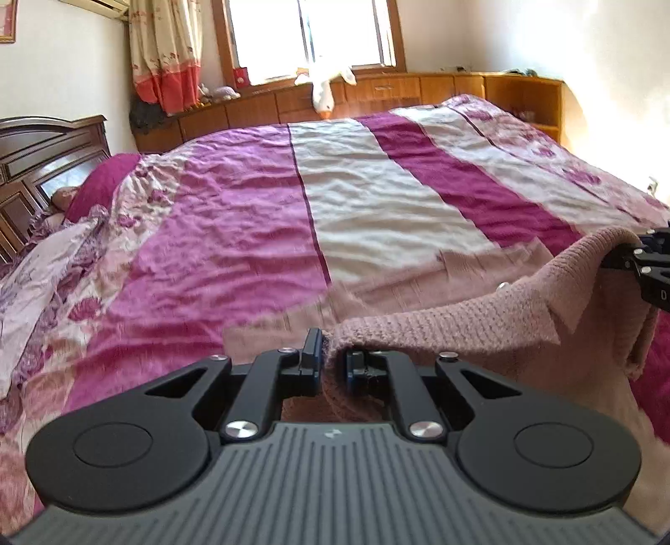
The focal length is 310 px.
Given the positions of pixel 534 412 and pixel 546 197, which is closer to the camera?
pixel 534 412

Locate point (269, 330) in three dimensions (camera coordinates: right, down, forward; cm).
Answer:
(-8.4, 8.6, 38.8)

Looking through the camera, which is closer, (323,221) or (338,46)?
(323,221)

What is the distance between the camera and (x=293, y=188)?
856 millimetres

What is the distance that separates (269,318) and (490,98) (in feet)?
7.864

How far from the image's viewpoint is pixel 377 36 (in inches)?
92.59

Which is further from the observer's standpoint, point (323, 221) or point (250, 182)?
point (250, 182)

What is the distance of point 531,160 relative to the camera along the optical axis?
0.790 meters

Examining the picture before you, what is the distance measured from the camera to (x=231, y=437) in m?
0.057

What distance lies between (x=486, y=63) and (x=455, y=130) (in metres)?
2.075

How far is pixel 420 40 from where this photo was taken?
2.317 m

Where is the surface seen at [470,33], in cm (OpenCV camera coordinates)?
(134.1, -227.7, 227.0)

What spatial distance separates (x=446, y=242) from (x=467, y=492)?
0.510 metres

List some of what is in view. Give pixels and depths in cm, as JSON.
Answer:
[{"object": "striped bedspread", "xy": [260, 235], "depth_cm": 63.9}, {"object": "pink knitted cardigan", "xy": [473, 331], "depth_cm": 13.2}]

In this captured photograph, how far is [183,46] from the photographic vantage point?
6.053ft

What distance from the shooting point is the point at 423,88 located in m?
2.185

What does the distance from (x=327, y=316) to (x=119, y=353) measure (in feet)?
1.088

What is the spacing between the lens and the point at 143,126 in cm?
197.1
